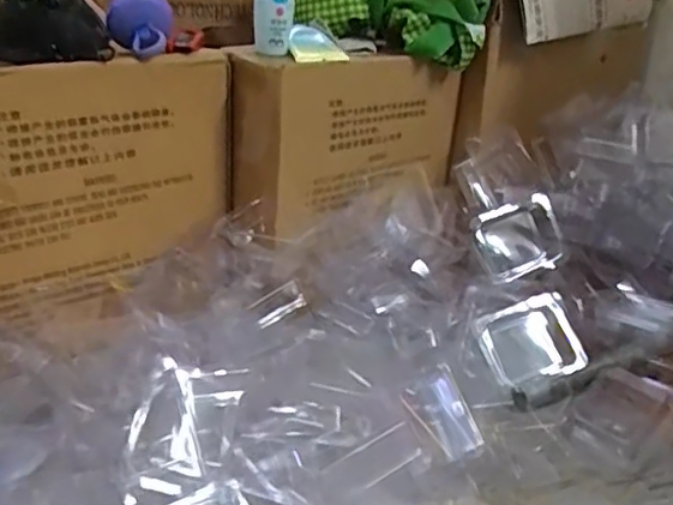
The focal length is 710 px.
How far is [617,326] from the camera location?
0.746m

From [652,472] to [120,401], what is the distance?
0.426 m

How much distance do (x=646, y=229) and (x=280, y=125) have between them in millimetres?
474

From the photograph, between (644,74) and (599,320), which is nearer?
(599,320)

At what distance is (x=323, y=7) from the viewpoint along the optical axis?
0.789 meters

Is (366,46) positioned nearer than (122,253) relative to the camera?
No

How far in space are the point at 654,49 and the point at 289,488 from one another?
0.842 m

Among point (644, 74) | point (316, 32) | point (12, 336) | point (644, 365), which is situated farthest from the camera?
point (644, 74)

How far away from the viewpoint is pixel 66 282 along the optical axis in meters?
0.646

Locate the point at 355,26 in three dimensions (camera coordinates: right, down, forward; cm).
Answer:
(2.2, -25.9, 80.6)

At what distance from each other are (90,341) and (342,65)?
1.153 ft

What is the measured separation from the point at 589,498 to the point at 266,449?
0.816ft

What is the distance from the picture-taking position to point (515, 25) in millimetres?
802

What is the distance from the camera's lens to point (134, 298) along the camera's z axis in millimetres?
686

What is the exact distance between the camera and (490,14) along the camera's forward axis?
78.8cm

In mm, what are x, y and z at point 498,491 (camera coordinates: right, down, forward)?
(122, 180, 550)

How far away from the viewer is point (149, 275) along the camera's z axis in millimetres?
691

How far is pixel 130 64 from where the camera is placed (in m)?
0.615

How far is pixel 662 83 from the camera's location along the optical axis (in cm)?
102.1

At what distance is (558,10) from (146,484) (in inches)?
26.75

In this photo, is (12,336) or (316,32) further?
(316,32)

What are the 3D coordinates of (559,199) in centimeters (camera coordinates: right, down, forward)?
(24.3, -5.8, 77.9)

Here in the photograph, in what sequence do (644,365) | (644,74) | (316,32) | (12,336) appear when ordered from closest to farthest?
(12,336) → (644,365) → (316,32) → (644,74)
